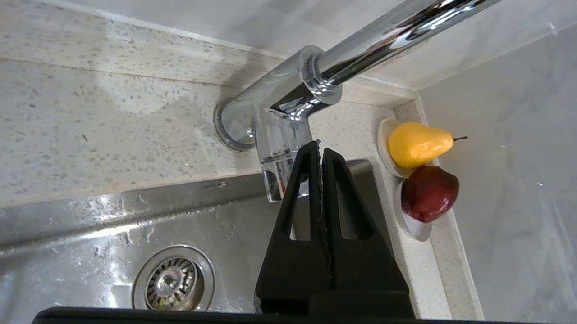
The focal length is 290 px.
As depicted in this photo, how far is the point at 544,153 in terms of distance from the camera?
1.353 feet

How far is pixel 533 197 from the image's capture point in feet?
1.389

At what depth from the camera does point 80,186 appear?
186mm

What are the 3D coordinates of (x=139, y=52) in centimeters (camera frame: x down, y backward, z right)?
(-8.2, -21.1, -10.9)

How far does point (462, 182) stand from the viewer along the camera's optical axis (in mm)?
483

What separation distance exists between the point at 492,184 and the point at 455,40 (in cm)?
23.6

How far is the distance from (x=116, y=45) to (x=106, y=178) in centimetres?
9.1

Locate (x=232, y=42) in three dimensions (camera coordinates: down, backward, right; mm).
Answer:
(-105, -246, -49)

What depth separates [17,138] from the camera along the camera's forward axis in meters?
0.170

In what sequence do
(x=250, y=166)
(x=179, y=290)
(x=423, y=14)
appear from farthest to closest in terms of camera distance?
(x=179, y=290) > (x=250, y=166) > (x=423, y=14)

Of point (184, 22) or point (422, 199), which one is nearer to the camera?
point (184, 22)

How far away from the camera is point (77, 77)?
0.201 meters

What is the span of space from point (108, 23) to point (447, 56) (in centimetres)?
39.9

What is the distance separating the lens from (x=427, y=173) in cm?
45.5

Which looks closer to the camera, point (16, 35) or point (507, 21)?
point (16, 35)

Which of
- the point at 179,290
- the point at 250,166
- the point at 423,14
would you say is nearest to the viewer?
the point at 423,14

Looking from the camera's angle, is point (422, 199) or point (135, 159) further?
point (422, 199)

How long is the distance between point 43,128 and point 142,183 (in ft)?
0.220

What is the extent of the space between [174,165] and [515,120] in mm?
476

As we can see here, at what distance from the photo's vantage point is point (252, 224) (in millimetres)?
522

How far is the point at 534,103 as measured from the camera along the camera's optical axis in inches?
16.42

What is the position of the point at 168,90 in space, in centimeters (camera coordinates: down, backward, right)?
(-6.5, -25.0, -10.5)

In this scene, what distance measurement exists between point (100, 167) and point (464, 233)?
519 mm
